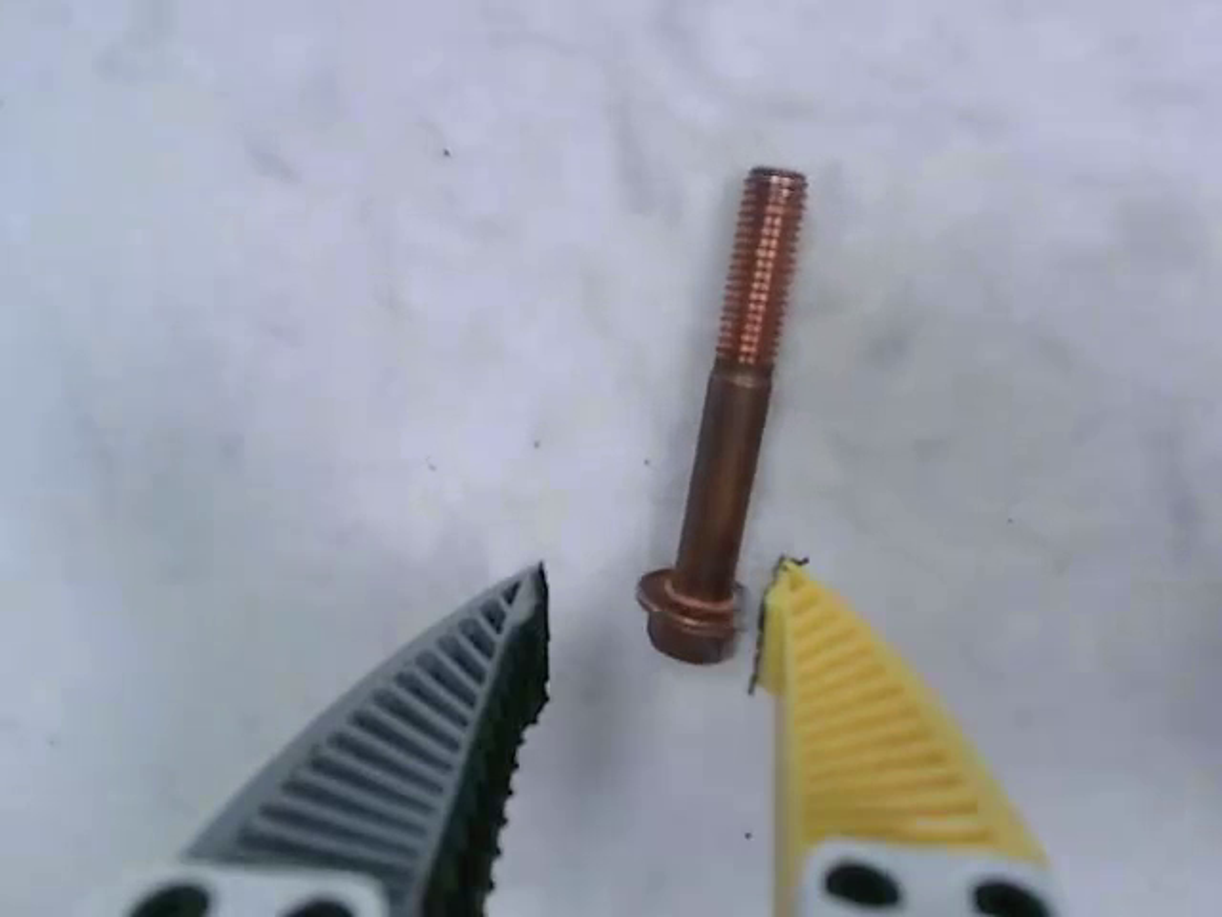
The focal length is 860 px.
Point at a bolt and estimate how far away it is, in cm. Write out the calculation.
Pixel: (736, 383)
Edges: (679, 659), (759, 169)
Size in the image = √((759 − 679)² + (659 − 169)²) = 496 px
Actual size ≈ 7.1 cm
Distance = focal length × actual size ÷ size in the image = 860 × 7.1 ÷ 496 = 12.3 cm
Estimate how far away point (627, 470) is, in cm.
13.2
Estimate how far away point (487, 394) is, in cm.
12.9
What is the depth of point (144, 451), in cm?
13.6
